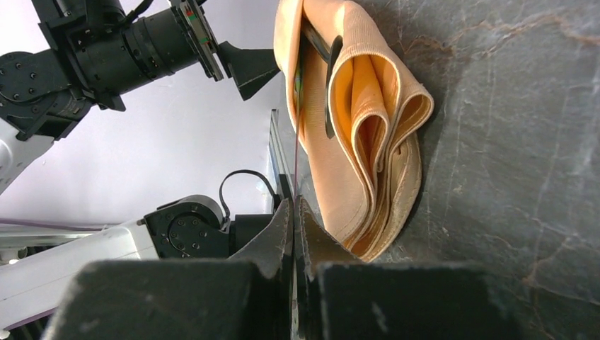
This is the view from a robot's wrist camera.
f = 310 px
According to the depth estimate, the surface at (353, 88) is 5 inches from the camera.
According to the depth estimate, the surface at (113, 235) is 12 inches from the camera.
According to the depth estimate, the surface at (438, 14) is 4 inches from the camera.
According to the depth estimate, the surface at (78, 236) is 25 inches from the camera.
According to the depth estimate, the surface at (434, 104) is 4 inches from the camera.
